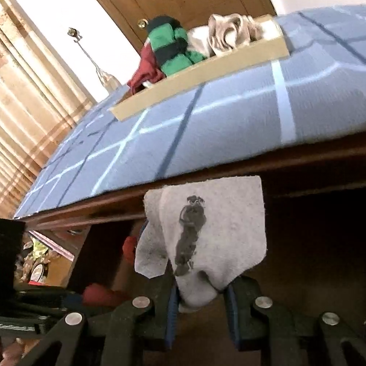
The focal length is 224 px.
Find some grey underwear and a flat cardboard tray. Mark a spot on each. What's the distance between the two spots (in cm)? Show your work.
Grey underwear: at (207, 235), depth ≈ 9.1 cm
Flat cardboard tray: at (270, 48), depth ≈ 22.3 cm
Gap across the image ≈ 22.2 cm
Depth gap = 22.3 − 9.1 = 13.2 cm
Straight-line distance = √(gap across the image² + depth gap²) = √(22.2² + 13.2²) = 25.8 cm
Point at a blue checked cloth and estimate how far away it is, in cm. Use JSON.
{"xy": [233, 114], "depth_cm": 18.9}
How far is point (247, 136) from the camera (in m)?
0.159
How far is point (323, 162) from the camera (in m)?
0.126
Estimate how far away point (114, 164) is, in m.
0.257
